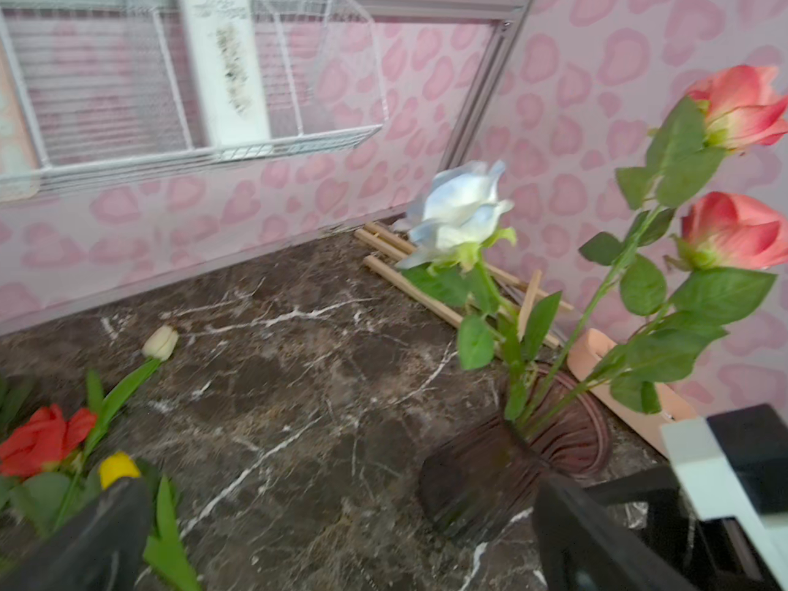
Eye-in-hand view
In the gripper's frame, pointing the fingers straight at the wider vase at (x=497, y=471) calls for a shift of 14.6 cm to the right and 24.2 cm down.
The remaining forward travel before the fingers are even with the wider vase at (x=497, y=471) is 19.6 cm.
